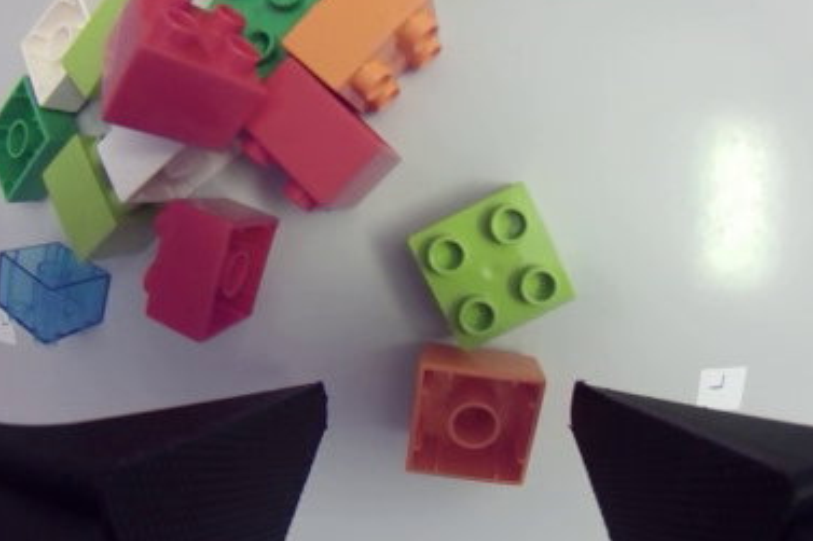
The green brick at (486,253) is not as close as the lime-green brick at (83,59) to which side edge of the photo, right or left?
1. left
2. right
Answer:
1. left
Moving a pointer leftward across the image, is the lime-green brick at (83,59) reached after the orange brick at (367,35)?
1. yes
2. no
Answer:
1. yes
